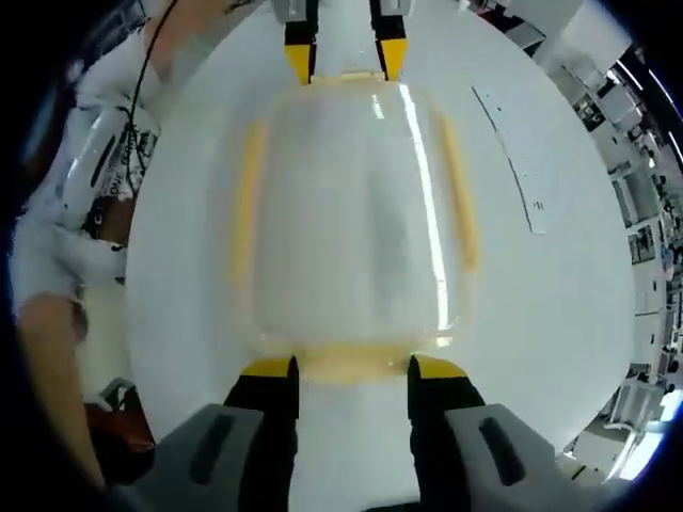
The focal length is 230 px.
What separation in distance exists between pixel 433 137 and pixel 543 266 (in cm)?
22.6

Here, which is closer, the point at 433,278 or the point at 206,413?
the point at 206,413

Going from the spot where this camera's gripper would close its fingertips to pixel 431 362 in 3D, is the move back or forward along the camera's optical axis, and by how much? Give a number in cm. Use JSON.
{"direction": "back", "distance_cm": 3.2}

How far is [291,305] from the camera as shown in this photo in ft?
0.645

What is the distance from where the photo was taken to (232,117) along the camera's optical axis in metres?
0.239

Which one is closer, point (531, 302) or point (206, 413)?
point (206, 413)

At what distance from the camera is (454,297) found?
0.679 ft

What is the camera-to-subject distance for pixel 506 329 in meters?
0.203

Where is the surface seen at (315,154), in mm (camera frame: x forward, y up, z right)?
(225, 115, -41)

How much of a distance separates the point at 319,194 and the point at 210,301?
0.156 m

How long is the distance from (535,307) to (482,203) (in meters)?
0.149

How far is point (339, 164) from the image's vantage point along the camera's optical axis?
224 mm

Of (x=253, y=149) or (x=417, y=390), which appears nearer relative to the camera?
(x=417, y=390)

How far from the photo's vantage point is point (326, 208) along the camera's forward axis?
0.214m

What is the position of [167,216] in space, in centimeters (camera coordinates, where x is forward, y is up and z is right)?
(20.7, 5.4, -23.2)

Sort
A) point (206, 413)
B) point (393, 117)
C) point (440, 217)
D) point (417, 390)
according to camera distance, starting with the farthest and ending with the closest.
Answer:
point (393, 117) → point (440, 217) → point (417, 390) → point (206, 413)

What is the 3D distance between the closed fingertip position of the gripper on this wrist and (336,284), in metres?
0.085

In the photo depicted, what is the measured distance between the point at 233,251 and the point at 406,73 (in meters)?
0.380

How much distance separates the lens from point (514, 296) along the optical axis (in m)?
0.211

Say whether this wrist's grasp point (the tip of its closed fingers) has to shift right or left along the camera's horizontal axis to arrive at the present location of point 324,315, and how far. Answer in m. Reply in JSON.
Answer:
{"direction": "left", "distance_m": 0.036}

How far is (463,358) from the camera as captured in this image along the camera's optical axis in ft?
0.639

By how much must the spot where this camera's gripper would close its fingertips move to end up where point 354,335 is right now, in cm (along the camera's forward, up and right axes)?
(6.6, -1.3, -0.9)

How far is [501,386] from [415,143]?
0.308 metres

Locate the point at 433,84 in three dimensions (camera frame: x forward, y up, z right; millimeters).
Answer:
(274, 292, 135)

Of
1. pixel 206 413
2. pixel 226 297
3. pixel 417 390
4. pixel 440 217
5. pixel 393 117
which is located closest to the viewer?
pixel 206 413

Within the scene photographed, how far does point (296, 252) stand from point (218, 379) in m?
0.158

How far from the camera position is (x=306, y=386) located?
18.3 centimetres
